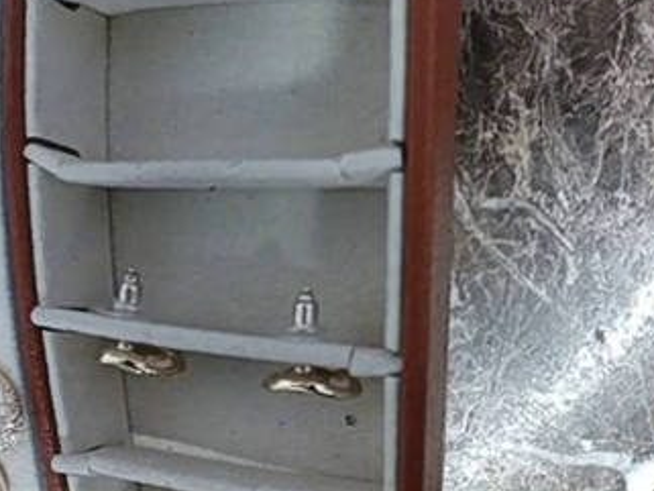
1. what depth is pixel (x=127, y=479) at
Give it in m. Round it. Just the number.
0.10
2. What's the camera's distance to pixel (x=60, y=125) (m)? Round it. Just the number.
0.09
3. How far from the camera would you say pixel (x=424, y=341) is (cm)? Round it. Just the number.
8
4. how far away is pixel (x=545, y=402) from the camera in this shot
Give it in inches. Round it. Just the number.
7
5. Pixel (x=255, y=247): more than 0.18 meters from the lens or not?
No
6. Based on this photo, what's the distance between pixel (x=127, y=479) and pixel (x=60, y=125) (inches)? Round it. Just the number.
2
